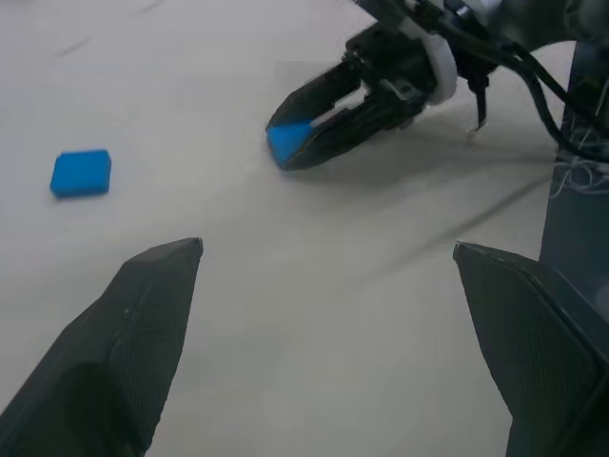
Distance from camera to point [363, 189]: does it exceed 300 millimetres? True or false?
false

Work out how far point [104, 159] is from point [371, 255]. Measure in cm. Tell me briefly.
Point [104, 159] and point [371, 255] are 18.4 centimetres apart.

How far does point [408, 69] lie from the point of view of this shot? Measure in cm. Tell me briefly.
From where the picture was taken, point [408, 69] is about 23.7 centimetres away.

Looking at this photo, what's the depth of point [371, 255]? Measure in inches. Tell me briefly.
The camera sees point [371, 255] at a depth of 8.5 inches.

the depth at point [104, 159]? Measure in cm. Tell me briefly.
From the viewpoint of this photo, point [104, 159] is 24.6 centimetres away.

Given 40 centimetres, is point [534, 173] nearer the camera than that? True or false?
true

